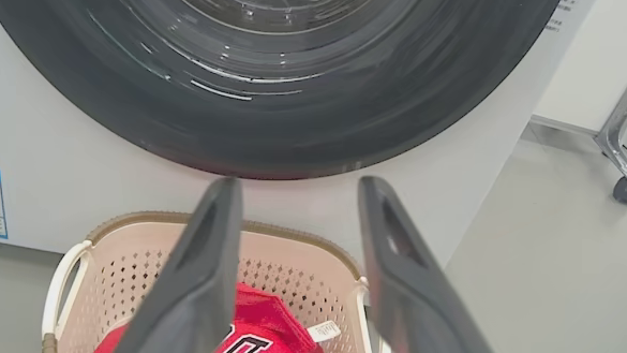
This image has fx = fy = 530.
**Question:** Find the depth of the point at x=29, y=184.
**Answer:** 54.3 cm.

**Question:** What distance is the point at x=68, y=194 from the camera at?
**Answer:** 55.3 cm.

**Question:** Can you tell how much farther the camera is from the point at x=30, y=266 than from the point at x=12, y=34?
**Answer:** 21.4 cm.

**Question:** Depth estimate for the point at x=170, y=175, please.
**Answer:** 54.9 cm.

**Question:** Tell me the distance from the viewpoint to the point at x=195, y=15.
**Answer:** 45.6 cm.

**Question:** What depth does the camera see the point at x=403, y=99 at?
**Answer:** 44.7 cm.

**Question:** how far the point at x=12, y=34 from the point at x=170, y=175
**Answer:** 21.0 cm.

